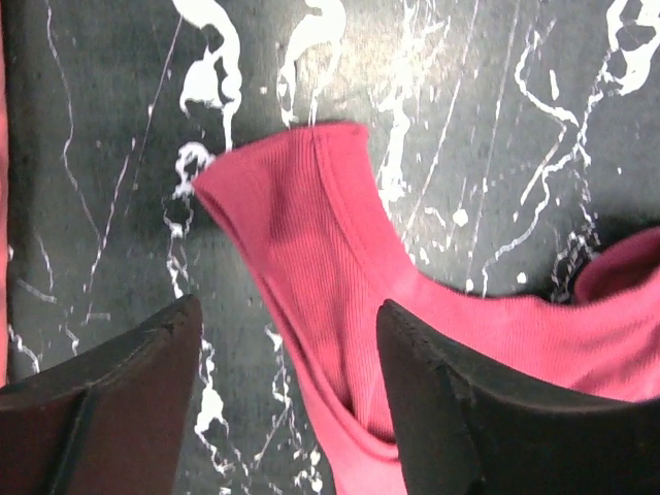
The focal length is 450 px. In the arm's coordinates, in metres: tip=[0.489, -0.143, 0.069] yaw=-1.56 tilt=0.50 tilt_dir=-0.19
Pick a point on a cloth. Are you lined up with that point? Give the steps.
Cloth: pixel (625, 345)
Spot straight below the gripper: (277, 255)
Gap right in the picture ≈ 0.166 m
Gap up in the picture ≈ -0.049 m
Picture right, in the arm's axes = (cos(yaw), sin(yaw)) = (cos(-1.56), sin(-1.56)) = (0.011, -1.000)
Picture up, in the arm's axes = (-sin(yaw), cos(yaw)) = (1.000, 0.011)
Move = gap right × picture right + gap up × picture up = 0.166 × (0.011, -1.000) + (-0.049) × (1.000, 0.011) = (-0.047, -0.167) m
New position = tip + move = (0.489, -0.143) + (-0.047, -0.167) = (0.442, -0.310) m
Distance to move = √((-0.047)² + (-0.167)²) = 0.173 m
Lined up (within 0.02 m)? 0.173 ≥ 0.02, so no
